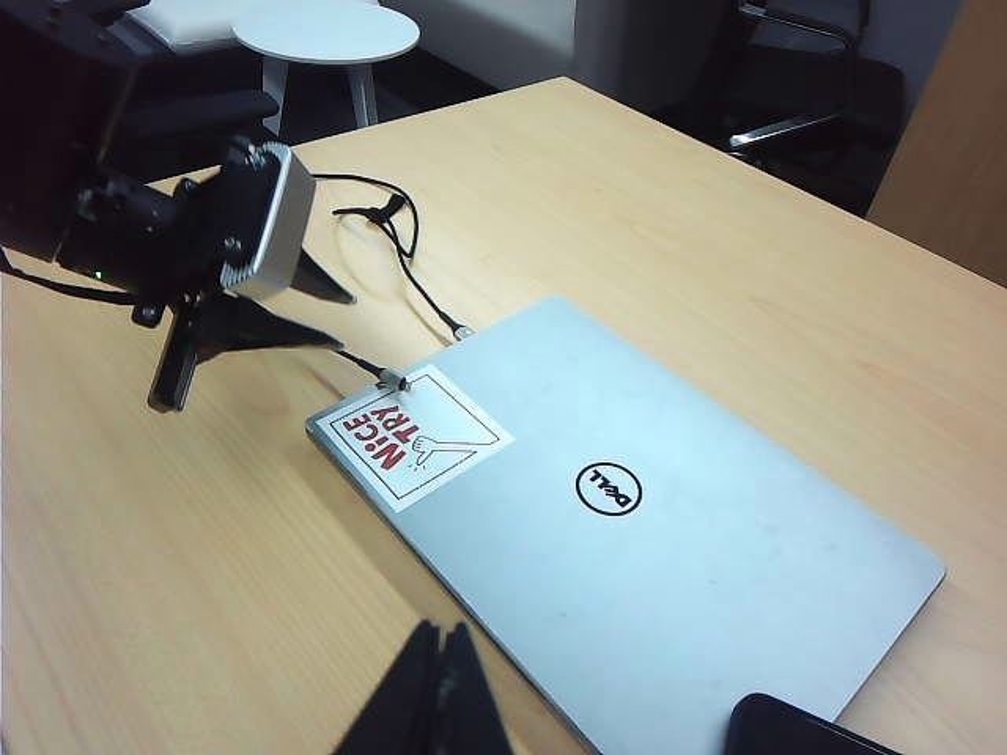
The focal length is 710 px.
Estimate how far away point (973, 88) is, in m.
1.659
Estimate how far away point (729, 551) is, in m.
0.405
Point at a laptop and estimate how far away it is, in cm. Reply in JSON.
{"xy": [661, 535], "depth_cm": 41.0}
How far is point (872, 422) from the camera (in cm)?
52.4
